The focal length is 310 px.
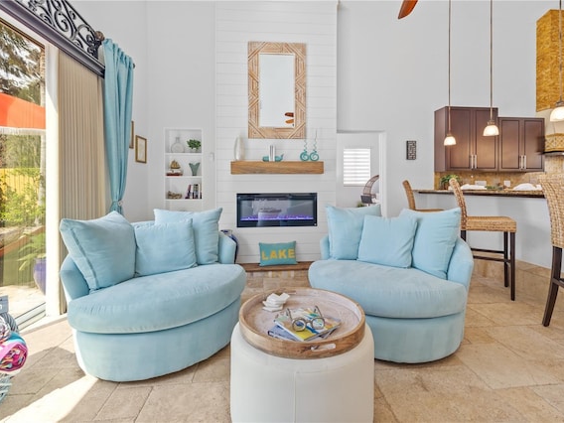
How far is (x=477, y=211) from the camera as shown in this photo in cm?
370

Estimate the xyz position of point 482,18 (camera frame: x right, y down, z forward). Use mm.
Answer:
(3209, -3097, 4864)

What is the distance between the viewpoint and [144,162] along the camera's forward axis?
4.31 metres

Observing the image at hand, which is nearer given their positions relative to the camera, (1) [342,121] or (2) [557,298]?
(2) [557,298]

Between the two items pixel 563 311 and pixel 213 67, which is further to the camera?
pixel 213 67

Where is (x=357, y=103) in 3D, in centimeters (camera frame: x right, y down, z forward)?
(118, -167, 474)

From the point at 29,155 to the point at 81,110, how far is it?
636 mm

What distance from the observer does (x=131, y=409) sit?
1.51 metres

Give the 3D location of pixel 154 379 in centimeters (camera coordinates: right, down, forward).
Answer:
(-72, 95, 175)

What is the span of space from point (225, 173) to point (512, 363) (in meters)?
3.62

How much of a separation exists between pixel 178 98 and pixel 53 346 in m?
3.50

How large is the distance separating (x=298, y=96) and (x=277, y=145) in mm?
754

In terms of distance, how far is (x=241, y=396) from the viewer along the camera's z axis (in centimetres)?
127

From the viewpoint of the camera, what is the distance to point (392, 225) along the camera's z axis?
2.40 meters

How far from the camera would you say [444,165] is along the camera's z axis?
471 cm

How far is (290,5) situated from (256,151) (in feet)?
6.95

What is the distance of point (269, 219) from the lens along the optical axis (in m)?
4.44

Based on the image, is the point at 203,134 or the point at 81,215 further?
the point at 203,134

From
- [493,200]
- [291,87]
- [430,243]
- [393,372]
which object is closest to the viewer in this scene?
[393,372]

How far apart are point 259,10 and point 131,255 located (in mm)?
3875

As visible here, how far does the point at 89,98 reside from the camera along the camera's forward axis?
2921 millimetres

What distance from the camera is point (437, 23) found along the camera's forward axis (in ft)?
15.7

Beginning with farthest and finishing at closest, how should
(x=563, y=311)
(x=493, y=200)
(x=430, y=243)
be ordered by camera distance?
(x=493, y=200) → (x=563, y=311) → (x=430, y=243)
